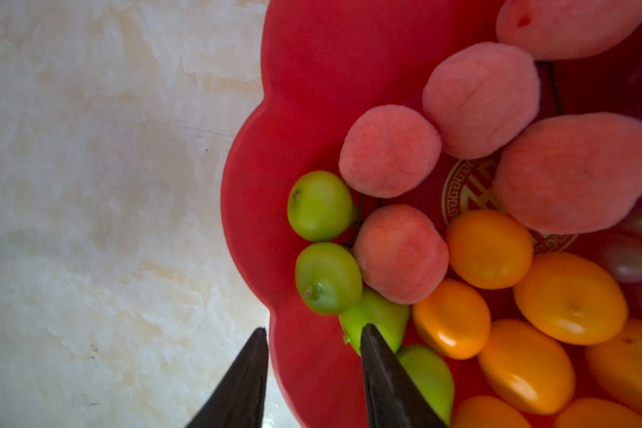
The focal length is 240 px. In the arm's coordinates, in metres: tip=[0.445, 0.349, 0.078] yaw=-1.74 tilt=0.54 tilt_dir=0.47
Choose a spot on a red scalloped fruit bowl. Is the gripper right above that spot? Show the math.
Red scalloped fruit bowl: at (314, 68)
Where the gripper would land: (345, 283)
Error right in the picture ≈ -0.006 m
Error up in the picture ≈ 0.105 m
Picture right, in the arm's axes = (cos(yaw), sin(yaw)) = (cos(-1.74), sin(-1.74)) = (-0.168, -0.986)
Picture up, in the arm's axes = (-sin(yaw), cos(yaw)) = (0.986, -0.168)
Move = error right · picture right + error up · picture up = -0.006 · (-0.168, -0.986) + 0.105 · (0.986, -0.168) = (0.105, -0.012) m
New position = tip + move = (0.445, 0.349) + (0.105, -0.012) = (0.550, 0.337) m
Distance to move = √(0.105² + (-0.012)²) = 0.106 m
Lined up (within 0.02 m)? 0.106 ≥ 0.02, so no
